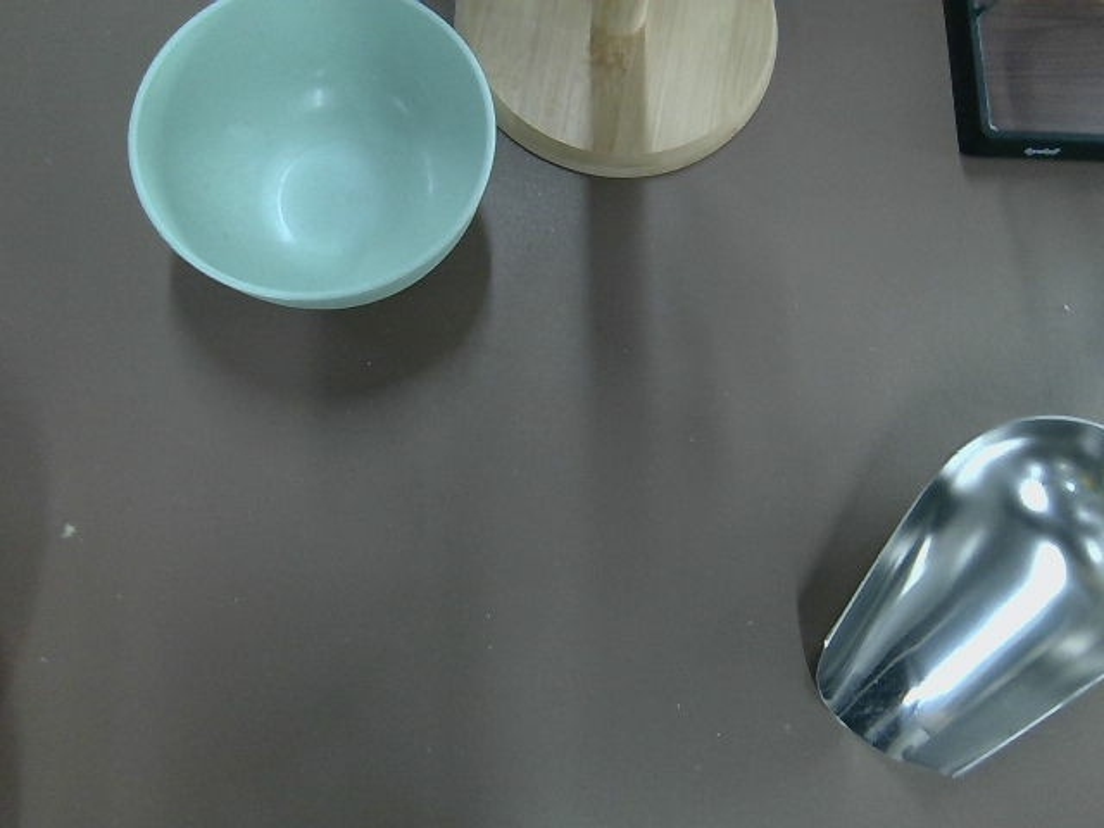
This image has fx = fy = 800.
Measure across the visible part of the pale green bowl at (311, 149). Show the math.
True size ≈ 13.3 cm
Edge pixels: (128, 154), (494, 154)
Size in the image = 494 - 128 = 366 px
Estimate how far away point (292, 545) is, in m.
0.323
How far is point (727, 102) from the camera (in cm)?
36.4
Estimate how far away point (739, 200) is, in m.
0.364
